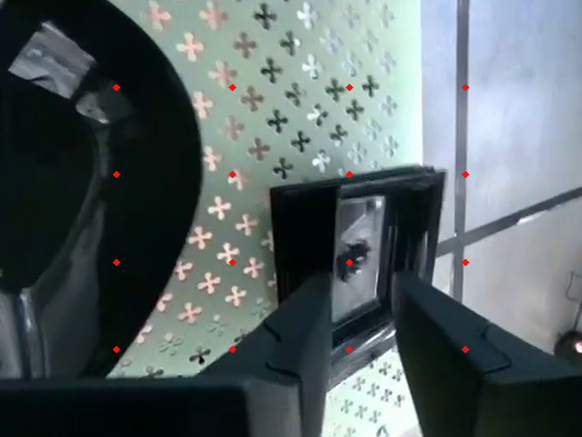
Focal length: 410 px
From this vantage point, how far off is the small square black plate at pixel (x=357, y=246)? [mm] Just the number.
136

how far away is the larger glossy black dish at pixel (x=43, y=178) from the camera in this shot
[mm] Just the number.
102

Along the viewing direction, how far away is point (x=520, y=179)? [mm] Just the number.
2007

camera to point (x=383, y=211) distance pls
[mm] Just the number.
137

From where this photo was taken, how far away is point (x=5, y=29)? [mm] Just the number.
98

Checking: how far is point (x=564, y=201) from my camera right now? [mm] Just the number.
2277

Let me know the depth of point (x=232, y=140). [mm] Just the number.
129

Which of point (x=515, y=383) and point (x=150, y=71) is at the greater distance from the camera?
point (x=150, y=71)

